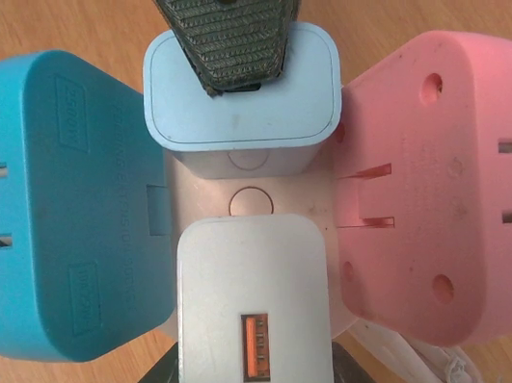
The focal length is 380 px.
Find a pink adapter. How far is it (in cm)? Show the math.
Location: (438, 141)
Endpoints: (431, 32), (449, 344)
Span in the image = sqrt((449 - 431)^2 + (344 - 32)^2) = 313 px
True span ≈ 6.1 cm
Depth = focal length * true span / span in the image = 380 * 6.1 / 313 = 7.4 cm
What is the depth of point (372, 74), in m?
0.09
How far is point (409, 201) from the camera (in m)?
0.08
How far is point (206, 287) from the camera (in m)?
0.07
